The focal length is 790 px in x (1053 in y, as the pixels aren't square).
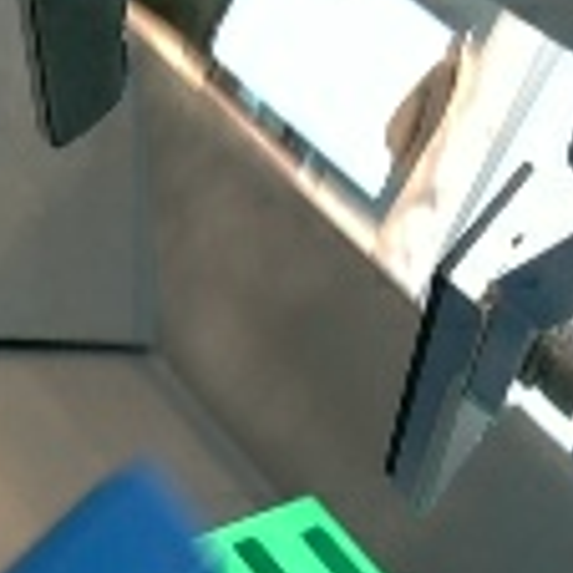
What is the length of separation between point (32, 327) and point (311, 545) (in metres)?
0.205

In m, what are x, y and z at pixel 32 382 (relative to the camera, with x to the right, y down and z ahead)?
(-0.155, 0.044, 0.469)

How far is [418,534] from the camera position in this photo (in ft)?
1.833

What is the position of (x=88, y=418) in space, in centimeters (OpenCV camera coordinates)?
(-12.4, 6.2, 48.5)

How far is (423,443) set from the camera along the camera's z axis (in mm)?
127

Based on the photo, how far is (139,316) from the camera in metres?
0.617

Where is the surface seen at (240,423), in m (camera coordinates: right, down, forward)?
(-0.036, 0.080, 0.605)

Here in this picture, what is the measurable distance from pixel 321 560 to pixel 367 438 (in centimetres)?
13.0

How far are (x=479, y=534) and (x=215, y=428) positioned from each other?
0.200 m

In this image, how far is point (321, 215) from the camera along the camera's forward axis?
24.30 inches

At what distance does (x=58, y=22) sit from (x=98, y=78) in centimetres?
1.4

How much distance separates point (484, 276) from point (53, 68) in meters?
0.088

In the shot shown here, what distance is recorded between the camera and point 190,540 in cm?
17.2

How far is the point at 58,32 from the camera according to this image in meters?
0.151

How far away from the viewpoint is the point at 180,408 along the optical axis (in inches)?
23.12

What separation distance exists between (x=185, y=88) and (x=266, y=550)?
1.184 ft

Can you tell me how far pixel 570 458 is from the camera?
55.1 centimetres

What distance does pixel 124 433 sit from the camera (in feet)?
1.636
